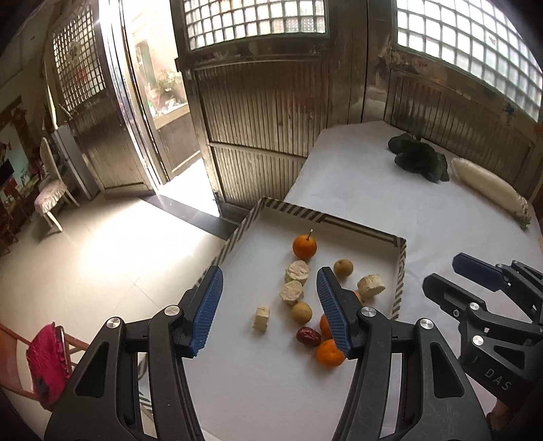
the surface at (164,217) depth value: 59.1 in
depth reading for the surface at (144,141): 56.2 in
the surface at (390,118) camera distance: 21.2 in
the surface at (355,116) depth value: 23.7 in
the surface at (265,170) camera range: 39.3 in
